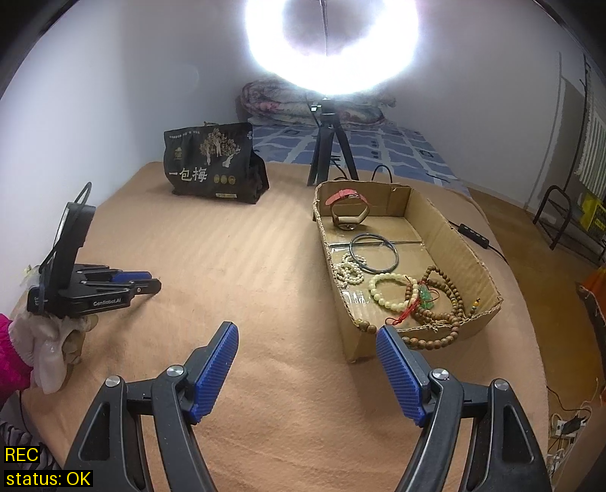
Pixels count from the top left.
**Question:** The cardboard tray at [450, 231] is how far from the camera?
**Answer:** 26.5 cm.

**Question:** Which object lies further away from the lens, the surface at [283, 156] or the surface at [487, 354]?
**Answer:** The surface at [283, 156].

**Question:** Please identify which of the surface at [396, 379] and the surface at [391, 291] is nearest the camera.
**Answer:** The surface at [396, 379].

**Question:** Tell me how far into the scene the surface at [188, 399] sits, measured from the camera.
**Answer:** 6.5 cm.

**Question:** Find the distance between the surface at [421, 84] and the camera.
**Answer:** 101.9 cm.

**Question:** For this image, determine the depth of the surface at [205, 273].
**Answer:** 28.6 cm.

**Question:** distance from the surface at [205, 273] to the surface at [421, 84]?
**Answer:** 162.7 cm.

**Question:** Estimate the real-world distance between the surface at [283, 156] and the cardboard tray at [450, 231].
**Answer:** 53.7 cm.

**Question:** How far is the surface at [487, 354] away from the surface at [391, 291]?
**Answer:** 14.9 cm.

